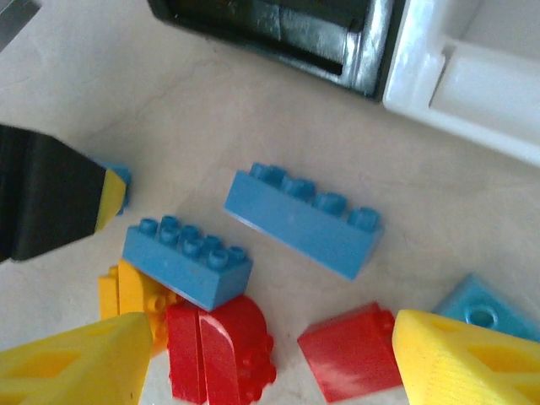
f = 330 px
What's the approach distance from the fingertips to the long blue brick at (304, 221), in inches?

Approximately 1.8 inches.

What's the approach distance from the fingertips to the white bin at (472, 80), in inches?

Approximately 1.4 inches.

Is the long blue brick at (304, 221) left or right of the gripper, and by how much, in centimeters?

Right by 1.3 centimeters.

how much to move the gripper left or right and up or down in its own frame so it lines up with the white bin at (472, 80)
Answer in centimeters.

Right by 5.9 centimeters, up by 6.2 centimeters.

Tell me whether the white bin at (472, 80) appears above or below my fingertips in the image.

Above.

